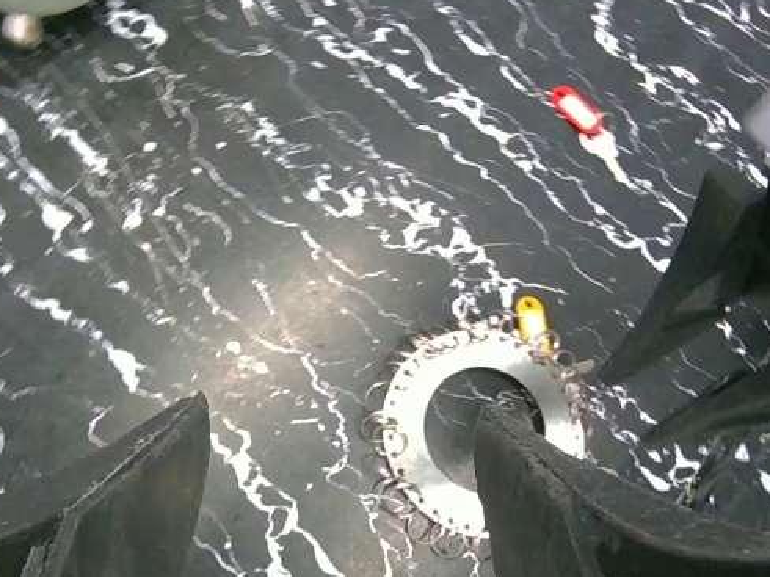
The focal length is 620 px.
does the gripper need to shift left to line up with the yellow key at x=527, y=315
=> no
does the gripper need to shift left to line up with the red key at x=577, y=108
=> no
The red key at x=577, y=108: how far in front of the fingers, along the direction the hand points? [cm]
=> approximately 37.8 cm
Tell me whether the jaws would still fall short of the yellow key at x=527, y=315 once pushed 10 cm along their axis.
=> yes
